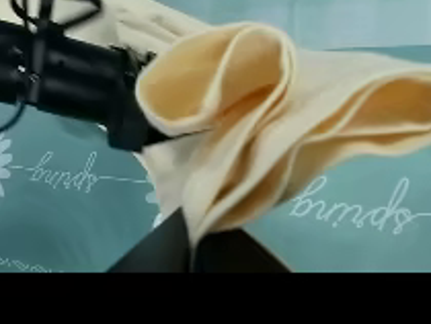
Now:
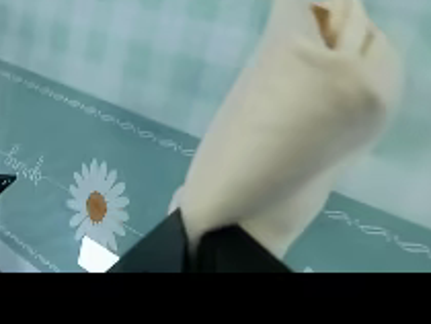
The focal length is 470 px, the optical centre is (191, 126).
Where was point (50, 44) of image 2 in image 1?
out of view
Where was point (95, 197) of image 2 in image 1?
out of view
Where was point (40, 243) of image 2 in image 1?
out of view
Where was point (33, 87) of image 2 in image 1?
out of view
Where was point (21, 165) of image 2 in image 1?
out of view
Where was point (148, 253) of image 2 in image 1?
on the gripper
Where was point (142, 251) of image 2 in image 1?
on the gripper
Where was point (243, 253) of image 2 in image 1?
on the gripper
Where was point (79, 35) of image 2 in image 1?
out of view
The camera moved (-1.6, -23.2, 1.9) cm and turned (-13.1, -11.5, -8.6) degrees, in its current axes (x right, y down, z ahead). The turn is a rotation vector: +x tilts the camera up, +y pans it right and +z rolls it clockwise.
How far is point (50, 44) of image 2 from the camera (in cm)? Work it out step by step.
In image 1: out of view, so can't triangulate
Estimated depth ≈ 67.2 cm
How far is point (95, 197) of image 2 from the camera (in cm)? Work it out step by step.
In image 1: out of view, so can't triangulate
Estimated depth ≈ 62.2 cm
